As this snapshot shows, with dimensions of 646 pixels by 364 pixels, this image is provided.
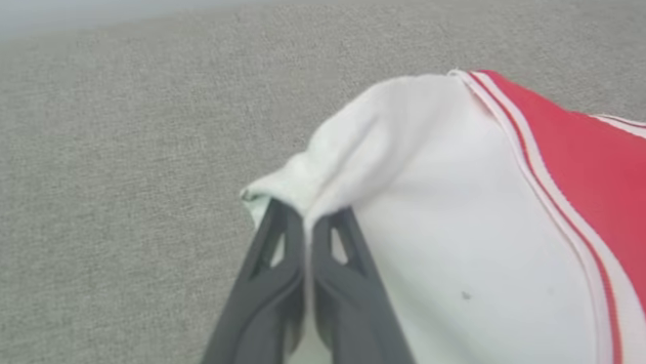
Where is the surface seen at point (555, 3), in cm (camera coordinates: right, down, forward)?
(17.5, -13.5, 36.6)

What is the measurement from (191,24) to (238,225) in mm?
175

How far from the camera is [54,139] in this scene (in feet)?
0.858

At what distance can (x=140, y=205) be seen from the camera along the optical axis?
237mm

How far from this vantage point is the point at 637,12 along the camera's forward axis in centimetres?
36.1

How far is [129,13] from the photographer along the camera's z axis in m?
0.488

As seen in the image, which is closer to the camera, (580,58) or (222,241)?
(222,241)

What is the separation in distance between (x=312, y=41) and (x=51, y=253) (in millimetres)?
194

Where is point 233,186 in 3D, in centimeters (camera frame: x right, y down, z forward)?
(-4.4, 0.2, 24.5)

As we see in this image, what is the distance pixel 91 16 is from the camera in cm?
48.2

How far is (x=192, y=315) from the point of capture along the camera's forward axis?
0.679ft

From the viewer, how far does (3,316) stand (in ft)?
0.669

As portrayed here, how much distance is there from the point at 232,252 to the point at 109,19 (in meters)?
0.369

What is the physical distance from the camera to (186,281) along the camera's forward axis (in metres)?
0.215

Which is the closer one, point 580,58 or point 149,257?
point 149,257

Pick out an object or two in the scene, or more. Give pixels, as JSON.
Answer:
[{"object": "sleeve", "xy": [460, 258]}]

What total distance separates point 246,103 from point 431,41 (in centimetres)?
13.1

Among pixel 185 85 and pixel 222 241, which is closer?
pixel 222 241
